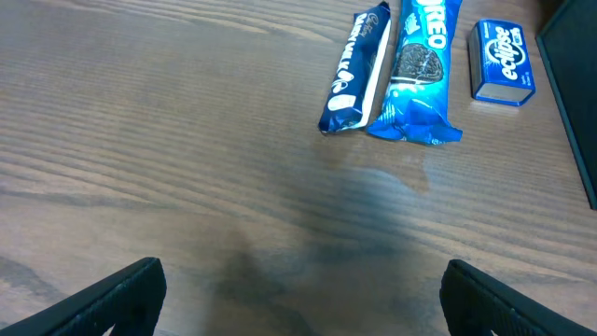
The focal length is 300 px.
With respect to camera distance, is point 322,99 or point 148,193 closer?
point 148,193

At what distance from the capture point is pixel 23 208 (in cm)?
19.5

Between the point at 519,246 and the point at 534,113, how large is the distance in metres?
0.12

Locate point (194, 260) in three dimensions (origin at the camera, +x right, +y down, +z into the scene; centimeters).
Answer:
(-6.4, 5.5, 18.0)

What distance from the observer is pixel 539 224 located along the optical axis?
194mm

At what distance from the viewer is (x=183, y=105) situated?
239mm

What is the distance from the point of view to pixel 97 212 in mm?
194

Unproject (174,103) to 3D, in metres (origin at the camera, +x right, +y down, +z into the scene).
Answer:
(-0.100, -0.052, 0.240)

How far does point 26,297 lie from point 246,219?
0.13m

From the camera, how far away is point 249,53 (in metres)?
0.27

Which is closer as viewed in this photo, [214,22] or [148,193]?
[148,193]

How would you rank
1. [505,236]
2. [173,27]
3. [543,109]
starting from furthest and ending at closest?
[173,27] → [543,109] → [505,236]

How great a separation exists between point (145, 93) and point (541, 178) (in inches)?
12.02

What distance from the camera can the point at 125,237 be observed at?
186 millimetres

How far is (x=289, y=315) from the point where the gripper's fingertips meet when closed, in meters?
0.09

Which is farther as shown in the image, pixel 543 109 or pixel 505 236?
pixel 543 109

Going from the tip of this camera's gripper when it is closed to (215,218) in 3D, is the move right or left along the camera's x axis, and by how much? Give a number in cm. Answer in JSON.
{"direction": "left", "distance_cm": 5.4}

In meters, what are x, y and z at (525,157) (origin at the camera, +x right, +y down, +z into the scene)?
(0.165, -0.008, 0.220)

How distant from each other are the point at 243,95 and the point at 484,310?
8.47 inches

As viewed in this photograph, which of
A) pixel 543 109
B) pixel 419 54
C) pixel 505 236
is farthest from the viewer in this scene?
pixel 543 109

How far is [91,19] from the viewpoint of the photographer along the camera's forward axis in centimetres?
29.0

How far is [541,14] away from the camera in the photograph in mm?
306

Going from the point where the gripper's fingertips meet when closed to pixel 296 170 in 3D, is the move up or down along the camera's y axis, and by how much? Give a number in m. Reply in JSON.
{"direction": "up", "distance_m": 0.032}

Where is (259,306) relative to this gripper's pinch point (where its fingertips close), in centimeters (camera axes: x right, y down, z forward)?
(-2.2, 4.3, 7.3)

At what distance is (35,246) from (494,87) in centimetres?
33.4

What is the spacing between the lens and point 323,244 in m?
0.19

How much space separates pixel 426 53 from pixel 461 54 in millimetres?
88
